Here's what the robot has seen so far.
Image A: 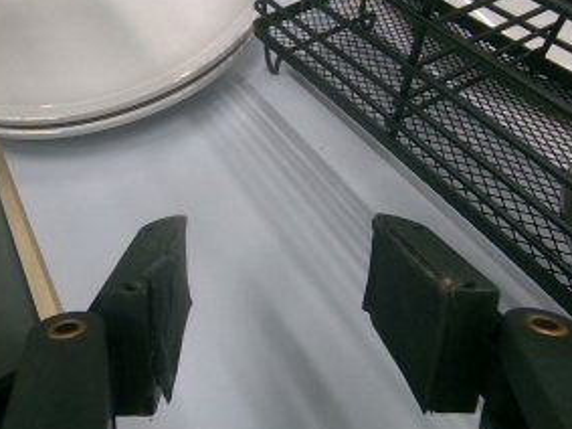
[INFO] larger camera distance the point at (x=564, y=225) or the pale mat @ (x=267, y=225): The pale mat @ (x=267, y=225)
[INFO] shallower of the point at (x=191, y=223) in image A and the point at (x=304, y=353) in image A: The point at (x=304, y=353) in image A
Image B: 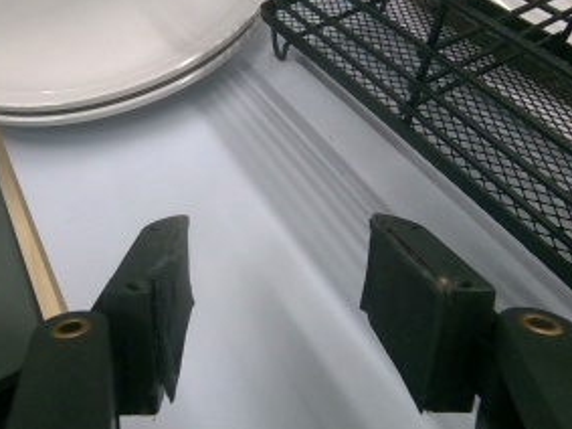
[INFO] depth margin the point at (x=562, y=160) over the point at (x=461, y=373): 10.9 cm
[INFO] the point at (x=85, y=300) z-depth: 15.4 cm
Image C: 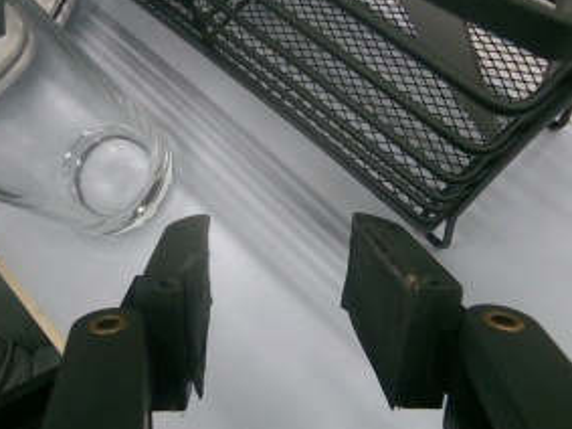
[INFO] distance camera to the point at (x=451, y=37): 12.2 cm
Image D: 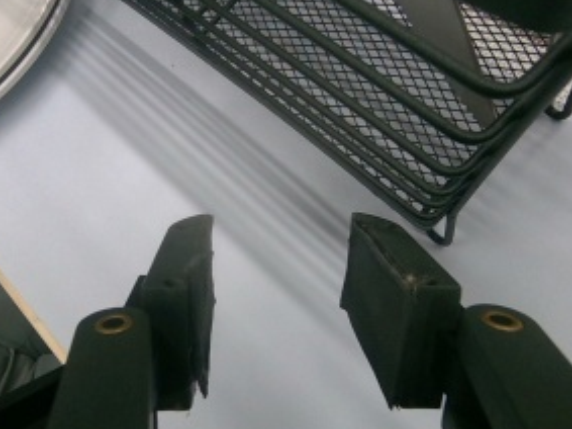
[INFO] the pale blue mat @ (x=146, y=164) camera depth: 19.4 cm
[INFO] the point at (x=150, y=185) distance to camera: 19.1 cm
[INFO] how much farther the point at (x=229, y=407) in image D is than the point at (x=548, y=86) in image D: 9.8 cm
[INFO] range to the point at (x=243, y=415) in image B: 13.4 cm
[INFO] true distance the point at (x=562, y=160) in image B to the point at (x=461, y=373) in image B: 14.3 cm
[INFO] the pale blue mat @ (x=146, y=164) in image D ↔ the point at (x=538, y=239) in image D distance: 15.6 cm
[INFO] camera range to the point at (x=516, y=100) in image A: 21.4 cm
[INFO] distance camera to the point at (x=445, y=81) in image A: 21.5 cm
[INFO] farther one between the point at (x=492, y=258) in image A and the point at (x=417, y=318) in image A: The point at (x=492, y=258) in image A
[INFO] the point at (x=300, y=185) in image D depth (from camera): 18.0 cm
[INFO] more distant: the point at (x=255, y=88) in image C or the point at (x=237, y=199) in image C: The point at (x=237, y=199) in image C
